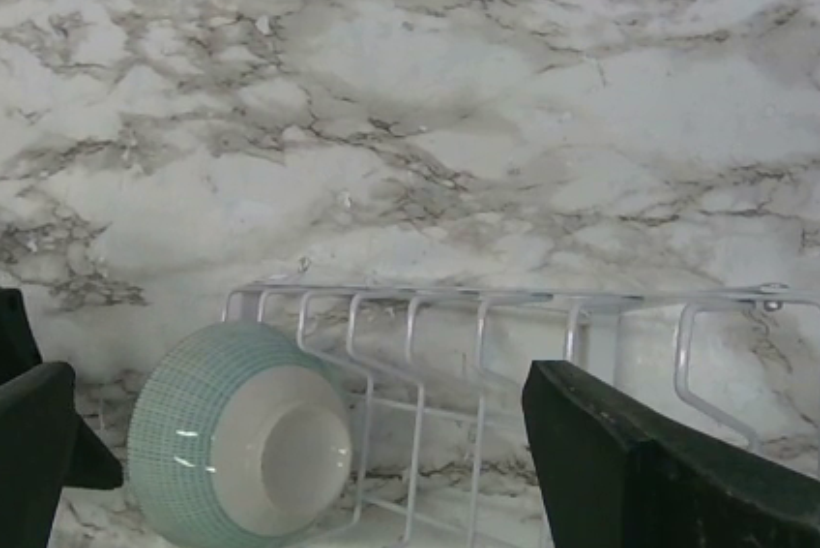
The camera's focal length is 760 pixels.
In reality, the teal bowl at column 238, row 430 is four inches wide.
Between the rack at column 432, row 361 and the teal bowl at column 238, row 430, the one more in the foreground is the teal bowl.
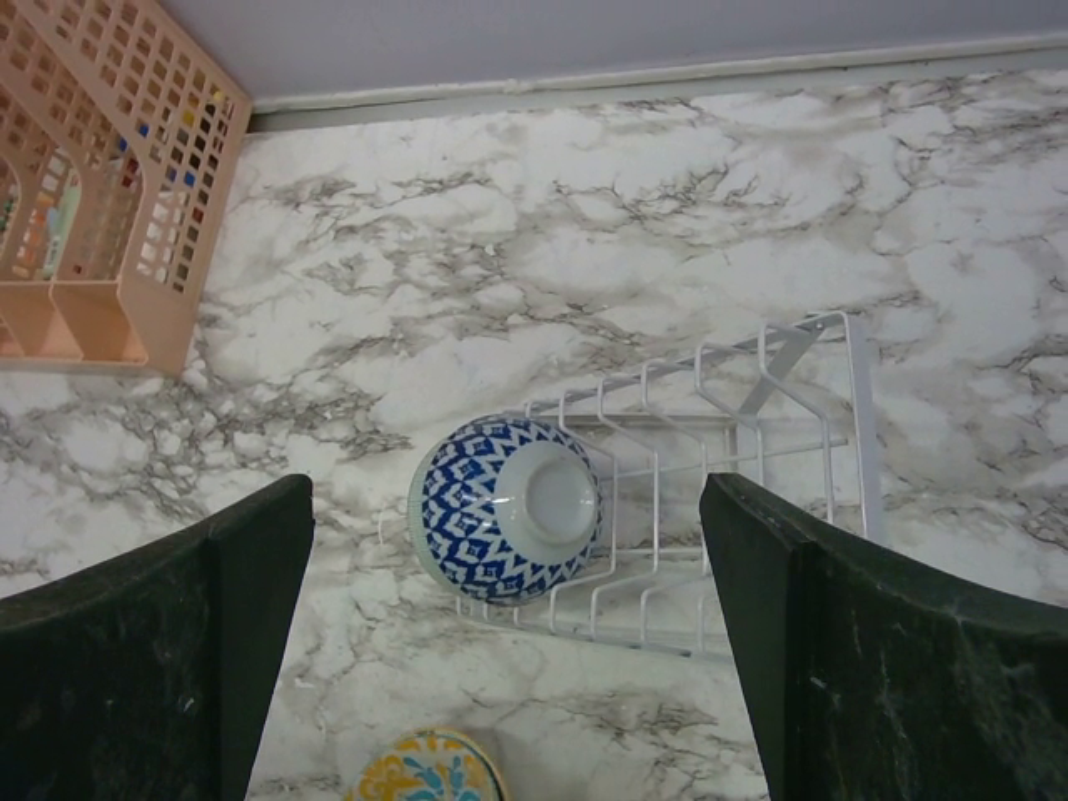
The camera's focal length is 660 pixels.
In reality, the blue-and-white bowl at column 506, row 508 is four inches wide.
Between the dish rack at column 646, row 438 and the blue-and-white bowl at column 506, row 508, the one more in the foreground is the blue-and-white bowl.
